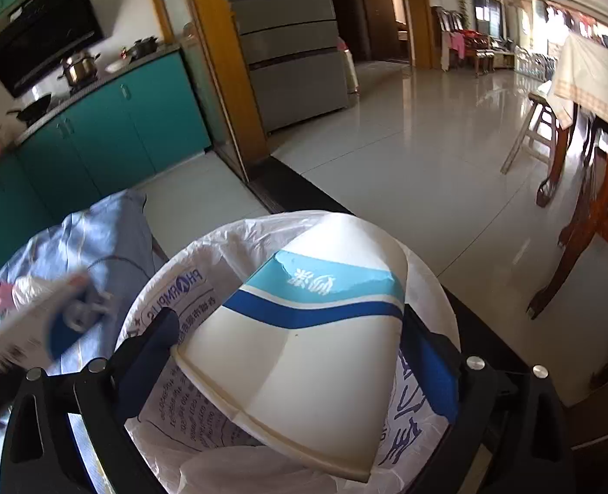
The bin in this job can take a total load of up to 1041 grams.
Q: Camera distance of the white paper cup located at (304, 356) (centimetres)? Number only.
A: 7.9
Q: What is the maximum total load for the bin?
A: 1041 grams
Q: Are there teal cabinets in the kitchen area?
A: Yes, there are.
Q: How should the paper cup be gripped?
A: Grip it gently by its sides so the thin paper wall doesn't crush.
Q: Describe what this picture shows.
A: A black gripper holds a white paper cup with blue bands over a bin lined with a white plastic bag, in a home with a kitchen and a shiny tiled floor.
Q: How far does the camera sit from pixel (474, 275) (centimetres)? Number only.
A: 73.0
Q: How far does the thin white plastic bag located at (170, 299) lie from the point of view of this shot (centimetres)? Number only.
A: 24.8
